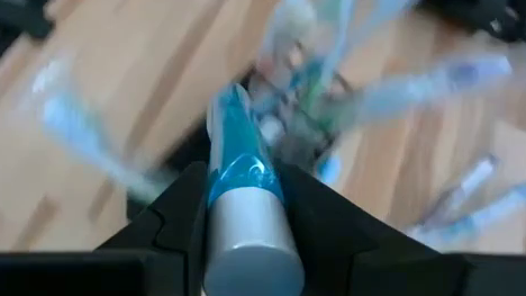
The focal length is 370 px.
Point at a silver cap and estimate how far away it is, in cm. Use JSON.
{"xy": [255, 270], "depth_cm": 7.8}
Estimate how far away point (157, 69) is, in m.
0.335
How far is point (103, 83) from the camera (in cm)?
32.1
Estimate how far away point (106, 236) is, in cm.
27.9
